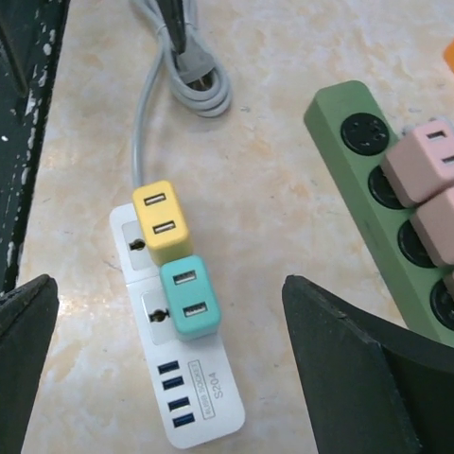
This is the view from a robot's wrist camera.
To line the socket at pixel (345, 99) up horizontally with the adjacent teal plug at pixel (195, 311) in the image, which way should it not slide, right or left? Right.
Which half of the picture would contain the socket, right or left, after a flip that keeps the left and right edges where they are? Right.
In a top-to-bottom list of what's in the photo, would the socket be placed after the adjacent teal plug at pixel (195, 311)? No.
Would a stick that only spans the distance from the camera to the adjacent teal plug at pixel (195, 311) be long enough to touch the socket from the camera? No.
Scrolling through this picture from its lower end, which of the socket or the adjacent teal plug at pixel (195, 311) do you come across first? The adjacent teal plug.
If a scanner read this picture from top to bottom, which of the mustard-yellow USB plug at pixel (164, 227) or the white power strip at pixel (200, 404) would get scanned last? The white power strip.
